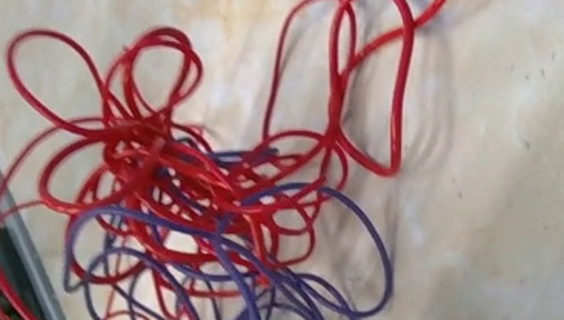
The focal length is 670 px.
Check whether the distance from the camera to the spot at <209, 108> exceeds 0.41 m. no
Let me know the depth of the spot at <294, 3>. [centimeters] 23.0 cm
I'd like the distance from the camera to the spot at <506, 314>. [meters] 0.152 m
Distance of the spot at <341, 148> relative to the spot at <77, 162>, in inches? 8.7 in
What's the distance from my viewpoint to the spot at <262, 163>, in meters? 0.219 m
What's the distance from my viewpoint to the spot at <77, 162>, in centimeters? 37.7 cm
